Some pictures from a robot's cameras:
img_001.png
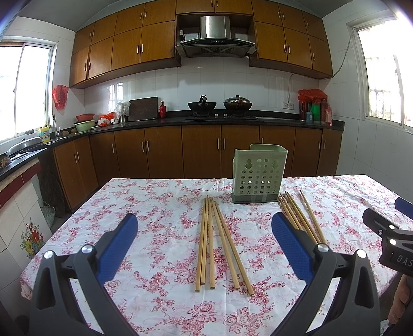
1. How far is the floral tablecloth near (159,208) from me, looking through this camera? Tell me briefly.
It's 38 centimeters away.
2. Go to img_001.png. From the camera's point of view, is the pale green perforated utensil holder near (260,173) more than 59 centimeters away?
no
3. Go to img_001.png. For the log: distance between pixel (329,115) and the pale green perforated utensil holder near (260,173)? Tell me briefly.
It's about 183 centimeters.
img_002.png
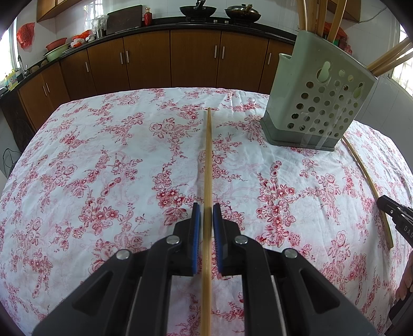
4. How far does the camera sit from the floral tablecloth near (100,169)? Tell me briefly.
The depth is 15 centimeters.
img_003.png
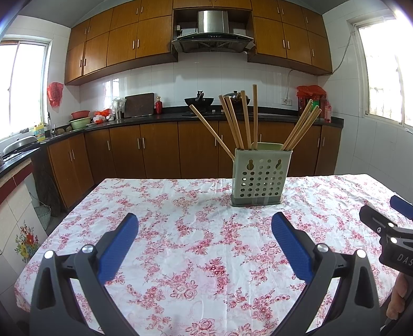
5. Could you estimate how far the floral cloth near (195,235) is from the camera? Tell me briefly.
Approximately 29 centimeters.
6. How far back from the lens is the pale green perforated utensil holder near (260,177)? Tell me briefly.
Somewhere near 35 centimeters.
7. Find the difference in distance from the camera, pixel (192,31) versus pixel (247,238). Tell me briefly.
Estimated 125 centimeters.
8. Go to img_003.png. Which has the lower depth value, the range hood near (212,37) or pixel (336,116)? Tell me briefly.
The range hood near (212,37) is nearer.
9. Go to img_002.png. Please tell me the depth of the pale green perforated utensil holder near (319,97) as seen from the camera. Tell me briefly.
Estimated at 13 centimeters.
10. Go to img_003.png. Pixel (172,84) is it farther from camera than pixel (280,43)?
yes
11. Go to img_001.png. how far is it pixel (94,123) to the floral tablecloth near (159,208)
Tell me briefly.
Straight line: 224 centimeters.
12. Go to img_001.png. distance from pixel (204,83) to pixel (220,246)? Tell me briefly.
Just about 199 centimeters.
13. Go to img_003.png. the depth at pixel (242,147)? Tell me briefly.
Around 32 centimeters.
